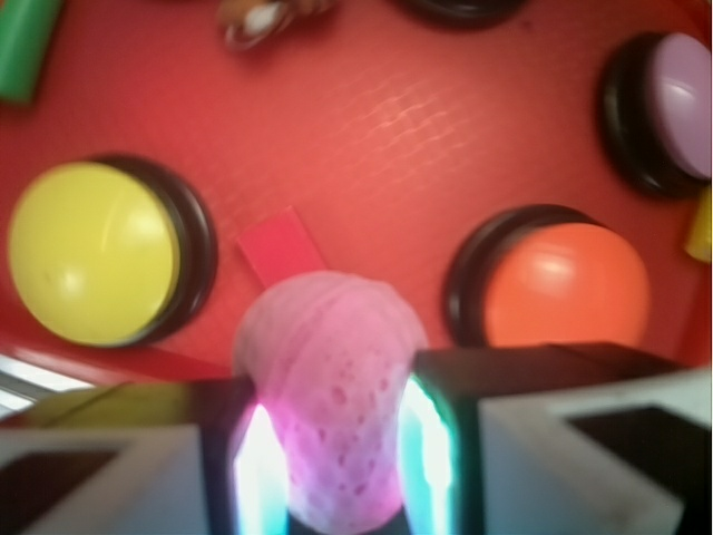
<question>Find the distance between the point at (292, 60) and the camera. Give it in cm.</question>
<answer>16.2 cm</answer>
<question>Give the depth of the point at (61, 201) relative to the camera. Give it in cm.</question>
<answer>13.2 cm</answer>
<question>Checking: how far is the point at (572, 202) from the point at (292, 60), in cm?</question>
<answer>14.9 cm</answer>
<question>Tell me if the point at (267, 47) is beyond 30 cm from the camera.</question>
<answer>no</answer>
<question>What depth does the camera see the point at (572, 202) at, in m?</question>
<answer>0.174 m</answer>
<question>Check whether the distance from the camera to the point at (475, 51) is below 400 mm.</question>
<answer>yes</answer>
